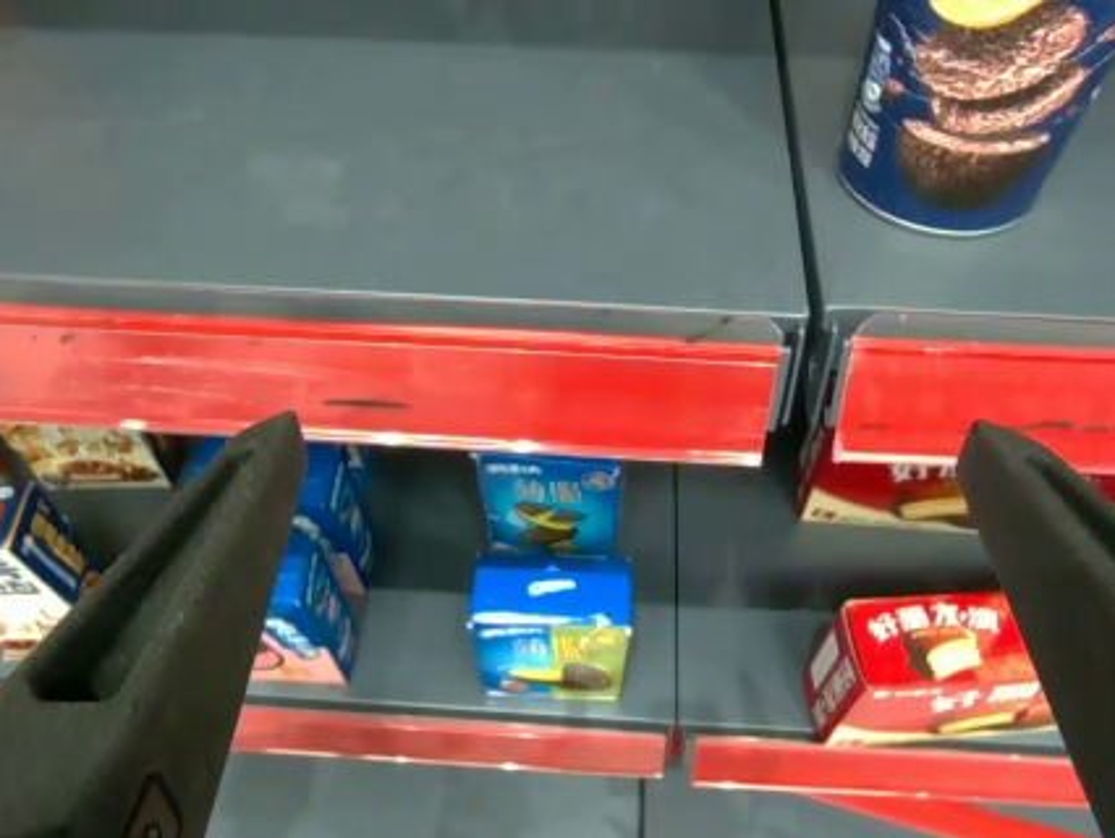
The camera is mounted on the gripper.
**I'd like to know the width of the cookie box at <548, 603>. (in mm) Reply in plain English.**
Somewhere near 97 mm.

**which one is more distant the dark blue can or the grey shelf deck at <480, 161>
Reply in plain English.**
Probably the grey shelf deck.

